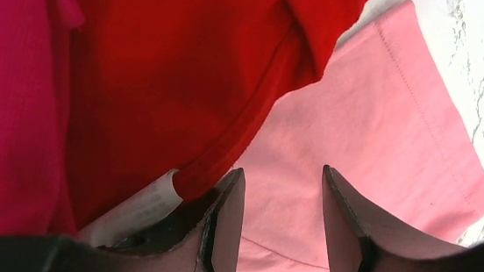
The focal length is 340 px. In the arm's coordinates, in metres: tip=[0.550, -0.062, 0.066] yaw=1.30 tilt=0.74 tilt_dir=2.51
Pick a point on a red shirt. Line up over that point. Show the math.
Red shirt: pixel (193, 36)
Going straight down, the gripper lands at: (256, 151)
Error right in the picture: about -0.037 m
Error up in the picture: about 0.054 m
Picture right, in the arm's axes = (cos(yaw), sin(yaw)) = (cos(1.30), sin(1.30)) = (0.267, 0.964)
Picture up, in the arm's axes = (-sin(yaw), cos(yaw)) = (-0.964, 0.267)
Move = error right * picture right + error up * picture up = -0.037 * (0.267, 0.964) + 0.054 * (-0.964, 0.267) = (-0.062, -0.021) m
New position = tip + move = (0.550, -0.062) + (-0.062, -0.021) = (0.488, -0.083) m
Length of the move = sqrt((-0.062)^2 + (-0.021)^2) = 0.065 m
Lined up before moving (within 0.02 m)? 0.065 >= 0.02, so no
